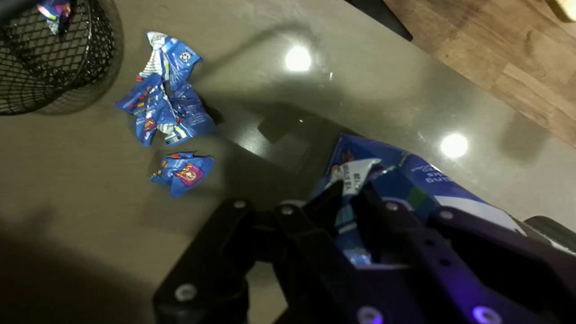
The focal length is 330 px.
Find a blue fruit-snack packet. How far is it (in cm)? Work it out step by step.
Position in the image: (185, 169)
Endpoints: (164, 157), (200, 181)
Apparent size = √((200 − 164)² + (181 − 157)²) = 43 px
Actual size ≈ 5.0 cm
Distance = focal length × actual size / apparent size = 330 × 5.0 / 43 = 38.4 cm
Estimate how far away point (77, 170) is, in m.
0.42
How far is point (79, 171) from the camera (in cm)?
41.7
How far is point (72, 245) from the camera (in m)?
0.44
